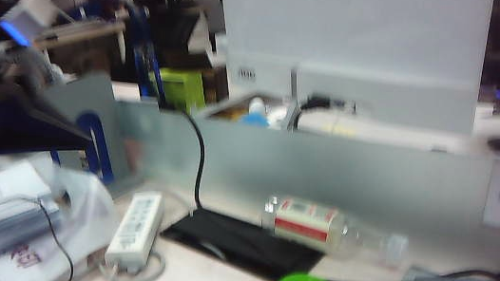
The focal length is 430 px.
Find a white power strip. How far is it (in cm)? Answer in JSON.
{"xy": [129, 248], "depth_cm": 64.5}
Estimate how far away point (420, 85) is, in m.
0.63
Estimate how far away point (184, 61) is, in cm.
107.8
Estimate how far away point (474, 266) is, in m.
0.56
